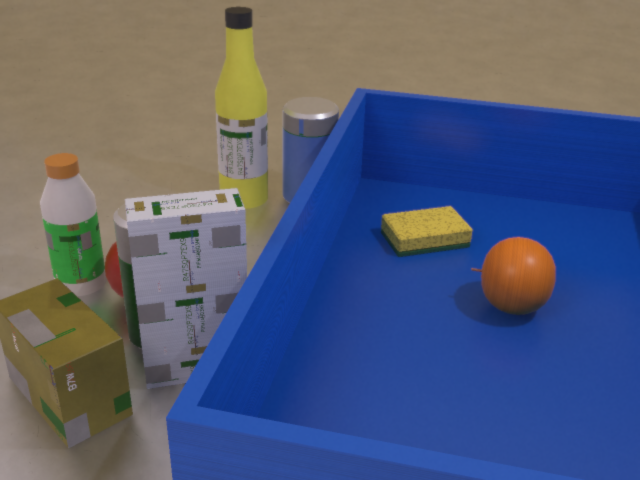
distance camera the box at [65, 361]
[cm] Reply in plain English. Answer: The depth of the box at [65, 361] is 55.7 centimeters.
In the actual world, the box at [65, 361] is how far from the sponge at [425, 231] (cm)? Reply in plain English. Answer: Measured point to point, the box at [65, 361] and the sponge at [425, 231] are 42.3 centimeters apart.
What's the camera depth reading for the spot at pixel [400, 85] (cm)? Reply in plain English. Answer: The camera's distance to the spot at pixel [400, 85] comes out to 132.6 centimeters.
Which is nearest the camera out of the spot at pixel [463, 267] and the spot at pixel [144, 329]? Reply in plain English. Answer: In the comparison between the spot at pixel [463, 267] and the spot at pixel [144, 329], the closer to the camera is the spot at pixel [144, 329].
